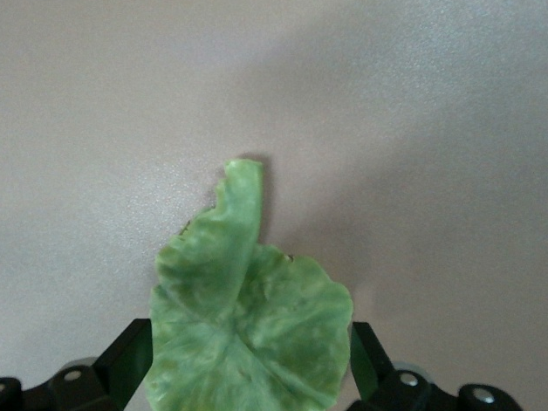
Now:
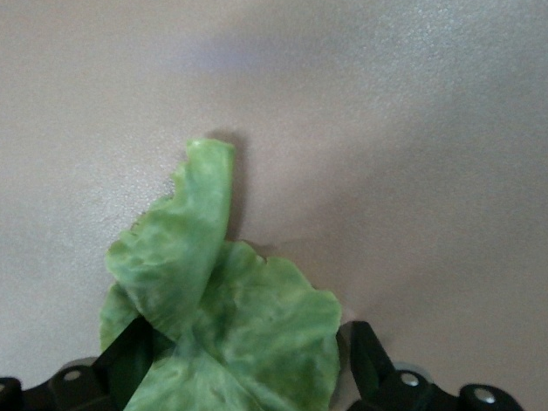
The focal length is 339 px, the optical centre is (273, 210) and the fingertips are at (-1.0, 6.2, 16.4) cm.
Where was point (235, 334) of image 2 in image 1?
[264, 322]
